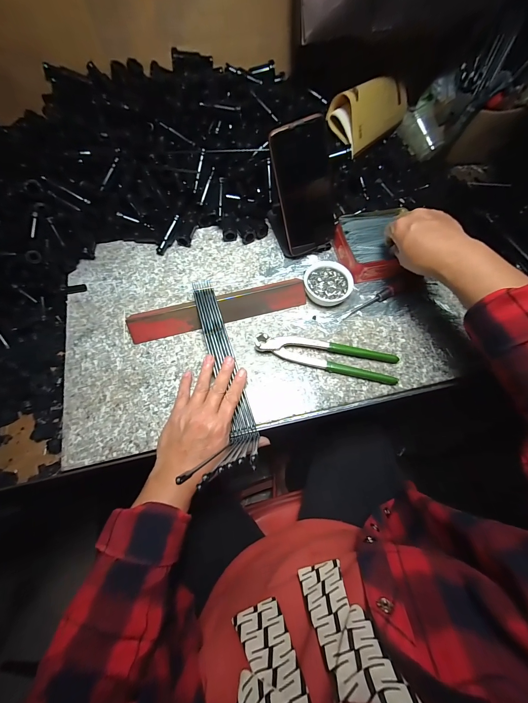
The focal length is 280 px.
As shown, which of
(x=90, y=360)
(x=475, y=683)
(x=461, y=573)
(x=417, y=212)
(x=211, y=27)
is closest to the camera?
(x=475, y=683)

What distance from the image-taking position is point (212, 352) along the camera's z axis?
0.388 meters

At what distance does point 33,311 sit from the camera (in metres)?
0.437

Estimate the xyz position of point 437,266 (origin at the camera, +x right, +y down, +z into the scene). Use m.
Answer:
(0.200, -0.098, 0.328)

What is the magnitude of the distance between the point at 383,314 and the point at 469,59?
1.604ft

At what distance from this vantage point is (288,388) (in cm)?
38.9

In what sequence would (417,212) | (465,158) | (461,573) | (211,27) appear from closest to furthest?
(461,573)
(417,212)
(211,27)
(465,158)

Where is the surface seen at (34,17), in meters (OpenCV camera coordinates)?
(-0.335, -0.487, 0.416)

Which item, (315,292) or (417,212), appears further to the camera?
(315,292)

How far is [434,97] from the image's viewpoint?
1.816 feet

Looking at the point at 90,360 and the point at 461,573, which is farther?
the point at 90,360

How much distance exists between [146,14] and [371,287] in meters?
0.543

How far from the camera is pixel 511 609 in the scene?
7.13 inches

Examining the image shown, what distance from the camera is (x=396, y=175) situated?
0.552m

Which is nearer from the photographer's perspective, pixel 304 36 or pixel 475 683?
pixel 475 683

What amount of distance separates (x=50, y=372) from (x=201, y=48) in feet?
1.893

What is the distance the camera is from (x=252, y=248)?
1.603 feet

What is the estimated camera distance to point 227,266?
471mm

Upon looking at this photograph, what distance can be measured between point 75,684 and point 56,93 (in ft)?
2.442

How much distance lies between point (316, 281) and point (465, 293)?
0.200 metres

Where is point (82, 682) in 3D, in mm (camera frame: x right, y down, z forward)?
(-142, 259, 223)

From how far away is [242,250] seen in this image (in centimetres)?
48.5

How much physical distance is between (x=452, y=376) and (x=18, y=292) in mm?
650
